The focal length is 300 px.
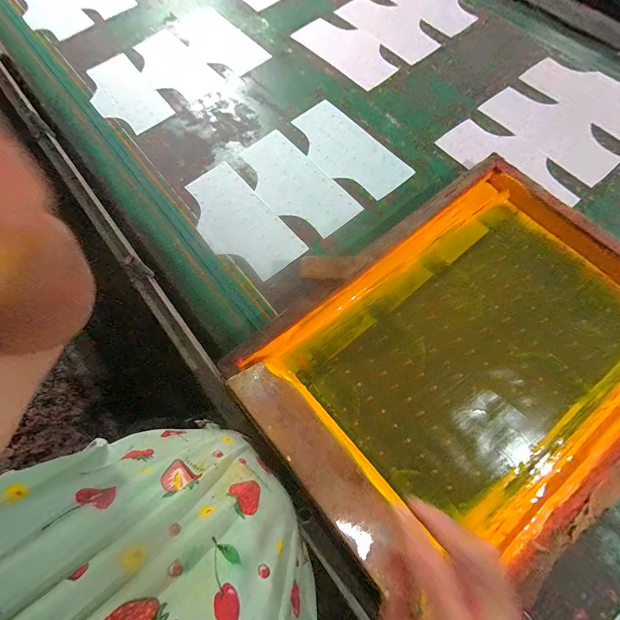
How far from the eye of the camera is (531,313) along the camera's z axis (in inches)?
22.13

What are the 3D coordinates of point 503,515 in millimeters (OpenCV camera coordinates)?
(290, 308, 457)

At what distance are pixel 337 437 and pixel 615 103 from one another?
1005 millimetres

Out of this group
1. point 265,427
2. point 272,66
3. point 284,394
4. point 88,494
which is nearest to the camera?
point 88,494

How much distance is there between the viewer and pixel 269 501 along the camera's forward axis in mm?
374

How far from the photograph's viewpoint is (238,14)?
924mm

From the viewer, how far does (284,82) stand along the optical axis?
808 mm

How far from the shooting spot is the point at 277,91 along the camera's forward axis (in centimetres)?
79.4

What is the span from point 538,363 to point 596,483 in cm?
18.2

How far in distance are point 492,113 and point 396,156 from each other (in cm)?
28.1

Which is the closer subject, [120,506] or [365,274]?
[120,506]

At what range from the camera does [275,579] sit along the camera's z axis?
307mm

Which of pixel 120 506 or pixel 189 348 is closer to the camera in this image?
pixel 120 506

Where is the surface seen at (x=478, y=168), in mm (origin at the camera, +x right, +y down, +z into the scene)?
(336, -282, 606)

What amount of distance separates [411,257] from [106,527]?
1.917 ft

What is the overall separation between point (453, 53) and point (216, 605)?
1180mm

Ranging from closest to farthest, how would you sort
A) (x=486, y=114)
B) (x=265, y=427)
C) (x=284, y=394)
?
(x=265, y=427) → (x=284, y=394) → (x=486, y=114)

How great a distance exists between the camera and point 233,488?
1.147 feet

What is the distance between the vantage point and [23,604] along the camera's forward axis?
6.74 inches

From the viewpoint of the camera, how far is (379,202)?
26.03 inches

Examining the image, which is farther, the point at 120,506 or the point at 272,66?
the point at 272,66

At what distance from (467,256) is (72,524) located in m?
0.673

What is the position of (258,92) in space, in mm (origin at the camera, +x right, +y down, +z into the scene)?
(-134, -570, 798)
